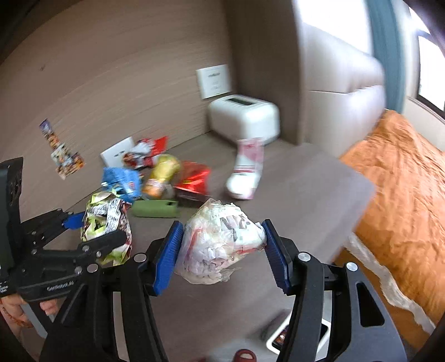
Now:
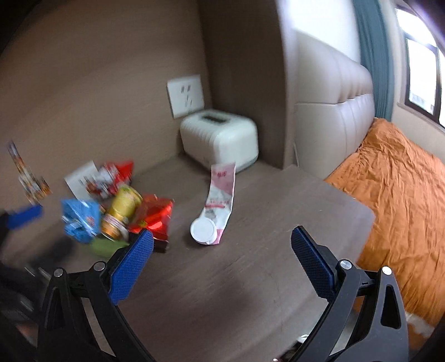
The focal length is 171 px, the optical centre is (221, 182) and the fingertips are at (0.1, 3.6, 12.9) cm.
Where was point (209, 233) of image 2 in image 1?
[244, 191]
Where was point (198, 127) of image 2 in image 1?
[226, 108]
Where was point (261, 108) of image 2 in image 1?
[281, 94]
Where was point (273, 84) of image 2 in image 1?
[290, 75]
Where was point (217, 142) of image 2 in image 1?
[243, 121]
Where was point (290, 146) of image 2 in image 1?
[304, 127]
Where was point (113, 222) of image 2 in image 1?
[154, 184]
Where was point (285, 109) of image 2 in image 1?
[300, 96]
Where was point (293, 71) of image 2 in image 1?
[307, 65]
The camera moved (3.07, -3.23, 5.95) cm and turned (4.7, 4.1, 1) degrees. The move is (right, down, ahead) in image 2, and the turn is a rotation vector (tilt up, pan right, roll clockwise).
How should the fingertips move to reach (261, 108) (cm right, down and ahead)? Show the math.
Match in image 1: (281, 94)
Lens distortion: too large to triangulate
Depth ≈ 29.8 cm
Right of the camera ≈ 7.7 cm
Down from the camera ≈ -14.2 cm
From the fingertips = (right, down, depth) − fingertips = (7.7, -14.2, 29.8) − (0.1, 3.6, 12.9) = (7.6, -17.8, 16.9) cm
Between the fingers? no
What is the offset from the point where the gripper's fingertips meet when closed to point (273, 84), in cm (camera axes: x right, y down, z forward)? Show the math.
Match in image 1: (290, 75)
Lens distortion: too large to triangulate
Depth ≈ 24.8 cm
Right of the camera ≈ 8.8 cm
Down from the camera ≈ -16.8 cm
From the fingertips = (right, down, depth) − fingertips = (8.8, -16.8, 24.8) − (0.1, 3.6, 12.9) = (8.7, -20.4, 11.9) cm
Between the fingers? no
